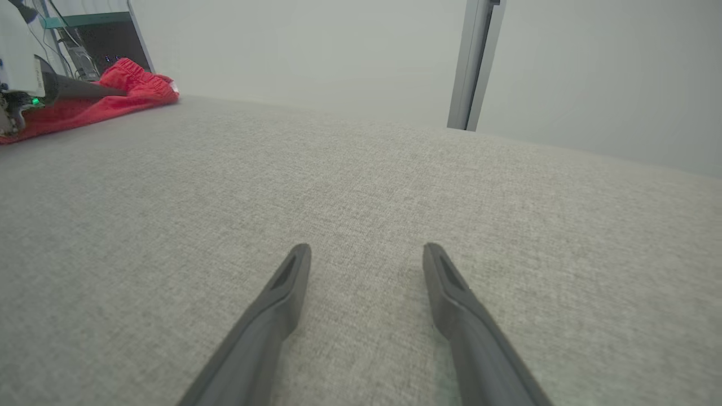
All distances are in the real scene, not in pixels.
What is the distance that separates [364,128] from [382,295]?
191mm

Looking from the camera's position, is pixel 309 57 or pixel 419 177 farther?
pixel 309 57

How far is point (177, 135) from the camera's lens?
0.783 ft

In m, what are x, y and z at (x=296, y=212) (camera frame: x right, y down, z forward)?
(-0.033, -0.006, 0.142)

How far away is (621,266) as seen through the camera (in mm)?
112

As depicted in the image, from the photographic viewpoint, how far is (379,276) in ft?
0.357

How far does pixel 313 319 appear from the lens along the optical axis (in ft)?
0.309

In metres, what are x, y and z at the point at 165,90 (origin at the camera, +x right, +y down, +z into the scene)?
(-0.235, -0.163, 0.328)

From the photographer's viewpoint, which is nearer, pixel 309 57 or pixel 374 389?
pixel 374 389

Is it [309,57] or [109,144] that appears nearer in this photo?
[109,144]

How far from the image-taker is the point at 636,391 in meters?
0.074

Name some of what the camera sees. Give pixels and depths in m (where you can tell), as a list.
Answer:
- dark shelf [106, 43]
- plain pale wall [309, 51]: 0.633 m
- grey metal post [471, 62]: 0.510 m

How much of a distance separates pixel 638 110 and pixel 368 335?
23.06 inches

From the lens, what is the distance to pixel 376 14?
53.1 centimetres

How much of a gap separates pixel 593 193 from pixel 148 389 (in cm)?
22.8

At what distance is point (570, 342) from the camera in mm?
86

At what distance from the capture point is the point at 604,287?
0.338ft

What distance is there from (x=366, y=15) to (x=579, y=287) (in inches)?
24.43
